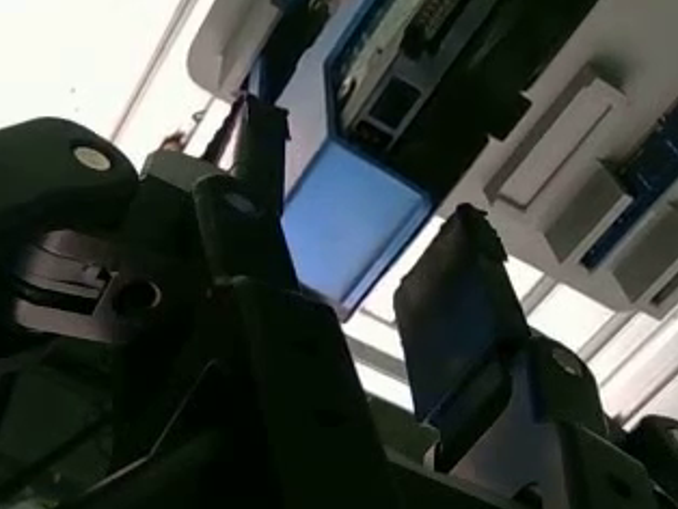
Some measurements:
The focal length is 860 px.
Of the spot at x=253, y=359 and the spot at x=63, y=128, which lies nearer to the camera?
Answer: The spot at x=253, y=359.
